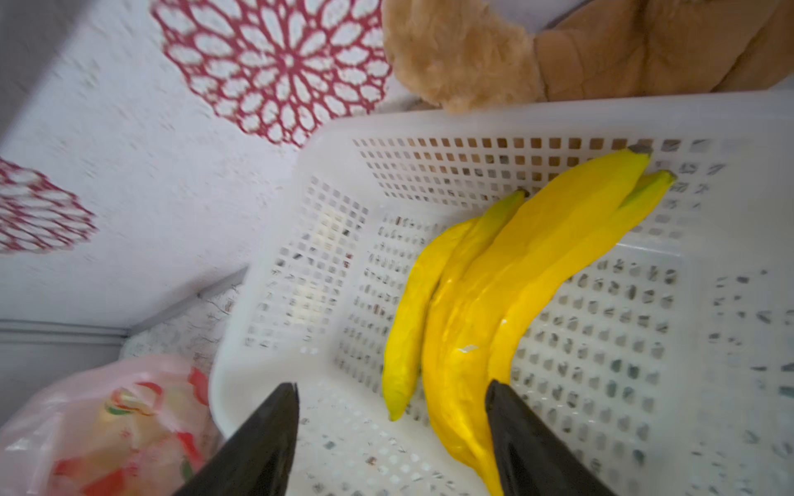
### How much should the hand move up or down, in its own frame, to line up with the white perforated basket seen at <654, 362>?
In gripper coordinates, the vertical correction needed to align with the white perforated basket seen at <654, 362> is 59 mm down.

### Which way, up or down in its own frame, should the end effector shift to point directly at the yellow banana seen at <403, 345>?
To aim directly at the yellow banana seen at <403, 345>, the end effector must shift, in its own frame, down.

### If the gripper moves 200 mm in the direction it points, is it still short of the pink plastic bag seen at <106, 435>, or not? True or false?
False

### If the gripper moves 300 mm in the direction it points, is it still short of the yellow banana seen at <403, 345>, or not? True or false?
False

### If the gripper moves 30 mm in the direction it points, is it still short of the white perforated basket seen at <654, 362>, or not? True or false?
True

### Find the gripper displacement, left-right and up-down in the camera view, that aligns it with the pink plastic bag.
The move is 341 mm to the left and 247 mm down.

